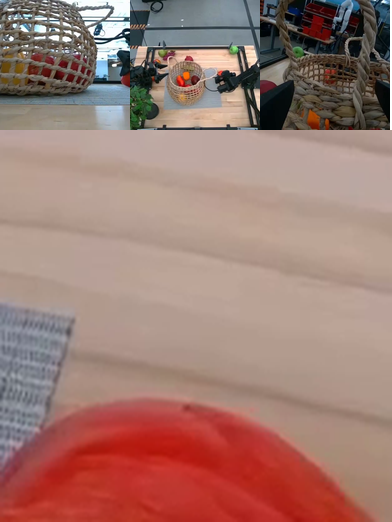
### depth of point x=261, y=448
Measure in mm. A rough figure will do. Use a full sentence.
The z-distance from the camera to point x=261, y=448 is 98 millimeters.

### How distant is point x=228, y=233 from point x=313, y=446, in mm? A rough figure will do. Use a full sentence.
The actual distance between point x=313, y=446 and point x=228, y=233 is close to 63 millimeters.

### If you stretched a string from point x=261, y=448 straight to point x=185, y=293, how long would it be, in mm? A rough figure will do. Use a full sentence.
Between point x=261, y=448 and point x=185, y=293, the distance is 102 millimeters.

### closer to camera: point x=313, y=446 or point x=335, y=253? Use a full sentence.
In the depth comparison of point x=313, y=446 and point x=335, y=253, the closer one is point x=313, y=446.

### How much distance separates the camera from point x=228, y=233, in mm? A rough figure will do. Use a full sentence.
Seen from the camera, point x=228, y=233 lies at a depth of 211 millimeters.

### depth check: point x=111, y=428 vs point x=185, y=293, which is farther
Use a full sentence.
Given point x=111, y=428 and point x=185, y=293, the farther one from the lens is point x=185, y=293.

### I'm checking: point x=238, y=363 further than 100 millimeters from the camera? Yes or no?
Yes.

